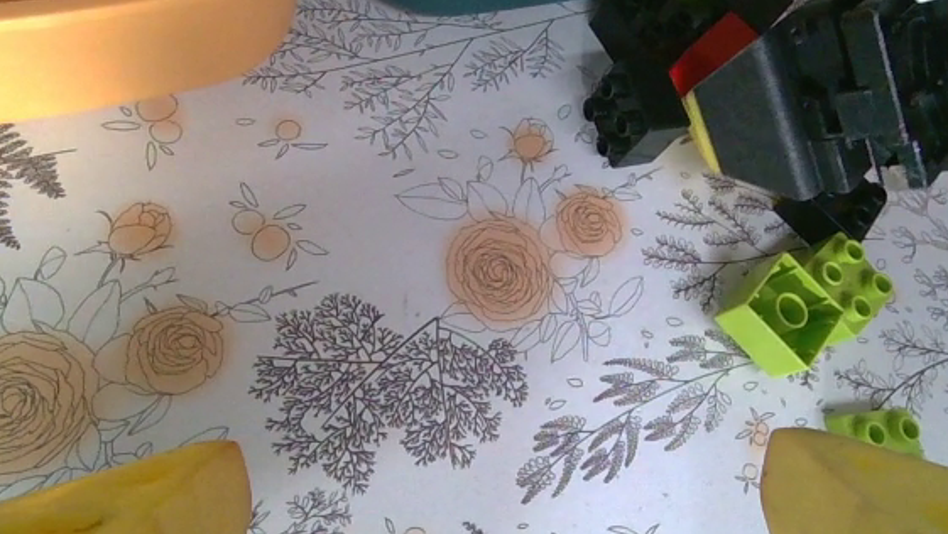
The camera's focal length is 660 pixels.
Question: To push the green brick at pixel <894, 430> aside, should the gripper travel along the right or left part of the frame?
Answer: right

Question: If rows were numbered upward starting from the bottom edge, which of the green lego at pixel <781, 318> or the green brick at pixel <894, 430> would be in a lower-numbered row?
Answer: the green brick

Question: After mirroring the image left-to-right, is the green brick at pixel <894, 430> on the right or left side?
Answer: left

